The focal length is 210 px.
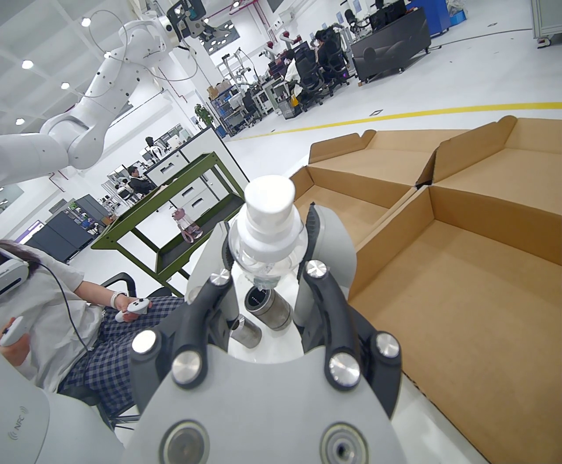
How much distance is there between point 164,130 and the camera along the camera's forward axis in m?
5.712

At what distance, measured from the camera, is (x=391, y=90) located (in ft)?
8.615

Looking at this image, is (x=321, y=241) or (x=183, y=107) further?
(x=183, y=107)

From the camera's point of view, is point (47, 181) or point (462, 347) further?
point (47, 181)

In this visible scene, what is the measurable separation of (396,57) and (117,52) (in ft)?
12.597

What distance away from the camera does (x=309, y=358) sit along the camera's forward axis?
6.0cm

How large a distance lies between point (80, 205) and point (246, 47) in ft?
19.709

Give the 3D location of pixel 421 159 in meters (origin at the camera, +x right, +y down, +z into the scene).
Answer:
(0.306, -0.127, 0.413)

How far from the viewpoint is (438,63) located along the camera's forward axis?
2492mm

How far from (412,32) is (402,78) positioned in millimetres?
859

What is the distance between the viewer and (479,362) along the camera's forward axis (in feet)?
0.602

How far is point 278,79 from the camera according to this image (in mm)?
4435

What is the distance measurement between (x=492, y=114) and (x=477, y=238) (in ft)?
5.777

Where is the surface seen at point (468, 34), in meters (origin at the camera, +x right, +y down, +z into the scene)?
(2.981, -2.819, 2.732)

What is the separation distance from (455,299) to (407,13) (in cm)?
440.2

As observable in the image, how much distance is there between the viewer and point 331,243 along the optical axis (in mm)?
100

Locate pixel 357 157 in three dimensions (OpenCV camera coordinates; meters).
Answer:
(0.214, -0.162, 0.524)

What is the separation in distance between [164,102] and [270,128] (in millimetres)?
3230

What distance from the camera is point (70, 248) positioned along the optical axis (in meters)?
4.429

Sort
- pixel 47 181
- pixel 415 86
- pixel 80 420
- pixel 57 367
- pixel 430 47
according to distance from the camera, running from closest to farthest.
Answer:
pixel 80 420 < pixel 57 367 < pixel 415 86 < pixel 430 47 < pixel 47 181

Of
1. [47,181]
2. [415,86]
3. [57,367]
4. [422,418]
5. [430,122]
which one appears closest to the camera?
[422,418]

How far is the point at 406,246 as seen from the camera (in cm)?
31.5

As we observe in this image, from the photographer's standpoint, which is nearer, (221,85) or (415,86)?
(415,86)
